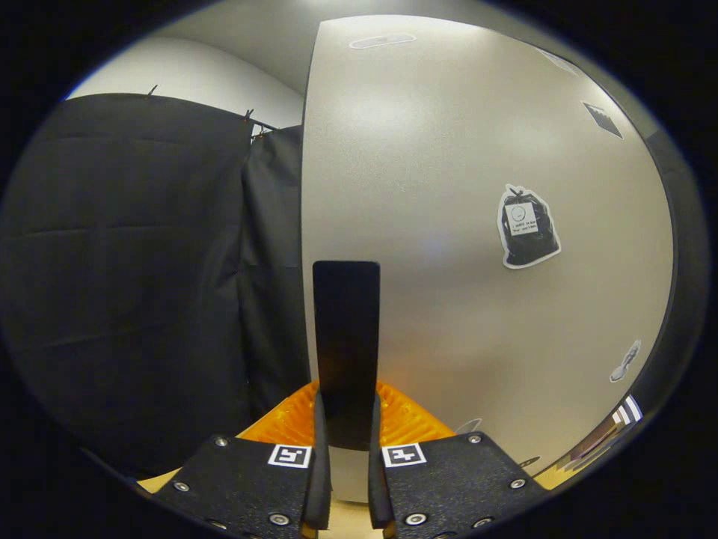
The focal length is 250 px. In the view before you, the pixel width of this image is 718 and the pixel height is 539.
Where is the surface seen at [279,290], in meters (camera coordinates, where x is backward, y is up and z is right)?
(-0.824, -0.086, -0.285)

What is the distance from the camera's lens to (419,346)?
0.165 metres

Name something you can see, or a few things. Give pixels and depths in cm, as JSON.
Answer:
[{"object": "handle", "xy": [346, 337], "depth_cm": 12.3}]

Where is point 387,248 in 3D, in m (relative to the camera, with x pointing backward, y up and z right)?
(-0.166, 0.017, 0.020)

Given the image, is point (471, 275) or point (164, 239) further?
point (164, 239)

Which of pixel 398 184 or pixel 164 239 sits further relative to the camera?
pixel 164 239

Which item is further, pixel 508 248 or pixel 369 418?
pixel 508 248

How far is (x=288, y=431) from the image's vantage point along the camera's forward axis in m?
0.083

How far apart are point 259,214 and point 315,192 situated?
0.811m

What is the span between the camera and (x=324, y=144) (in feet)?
0.573

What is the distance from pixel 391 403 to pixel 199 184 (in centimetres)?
97.4

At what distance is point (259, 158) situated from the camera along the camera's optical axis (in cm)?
94.7

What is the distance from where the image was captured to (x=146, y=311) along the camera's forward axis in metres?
0.538

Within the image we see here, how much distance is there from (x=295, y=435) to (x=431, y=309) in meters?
0.124

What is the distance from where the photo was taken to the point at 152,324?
0.547 metres

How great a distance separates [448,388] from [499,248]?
12.8 cm

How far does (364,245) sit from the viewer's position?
170 millimetres

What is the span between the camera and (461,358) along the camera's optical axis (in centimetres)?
15.8
